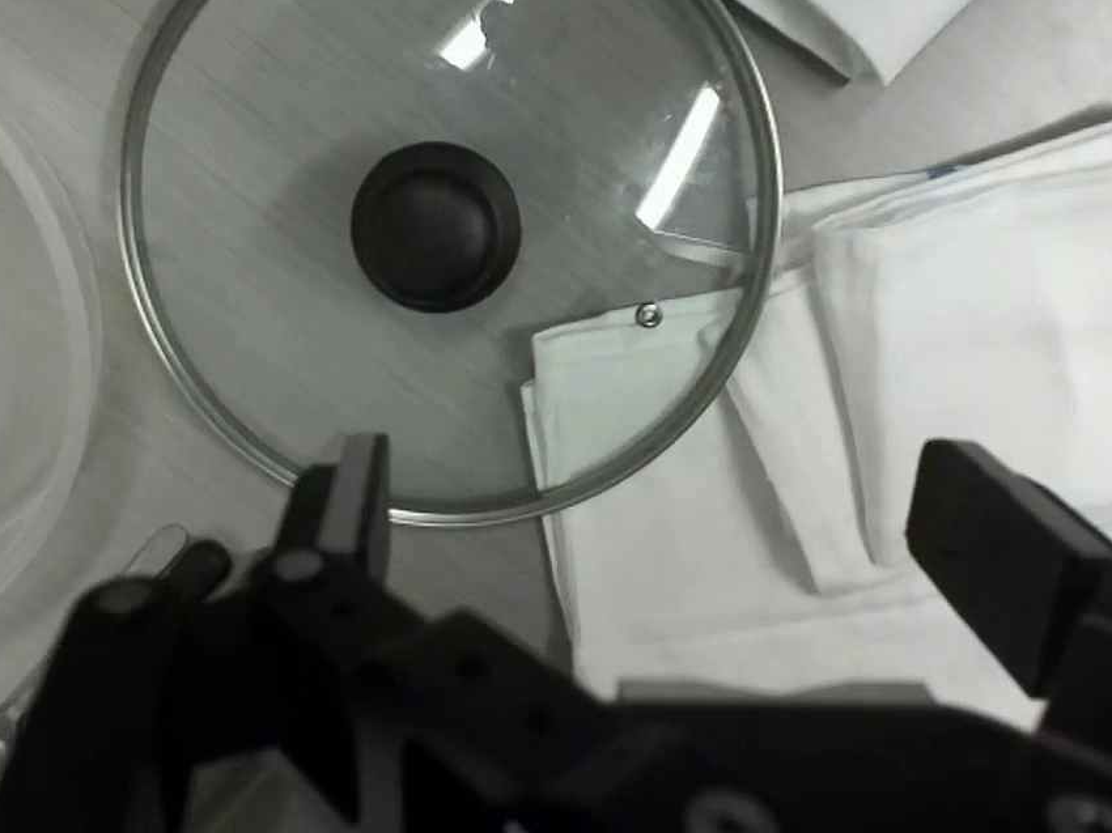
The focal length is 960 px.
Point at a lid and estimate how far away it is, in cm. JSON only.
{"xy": [450, 154], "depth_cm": 31.7}
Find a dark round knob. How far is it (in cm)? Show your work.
Location: (433, 220)
Edge pixels: (352, 227), (520, 227)
Span in pixels = 520 − 352 = 168 px
Real span ≈ 5.5 cm
Depth = focal length × real span ÷ span in pixels = 960 × 5.5 ÷ 168 = 31.4 cm
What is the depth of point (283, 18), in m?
0.352
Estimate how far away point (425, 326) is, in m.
0.380
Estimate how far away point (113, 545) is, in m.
0.415
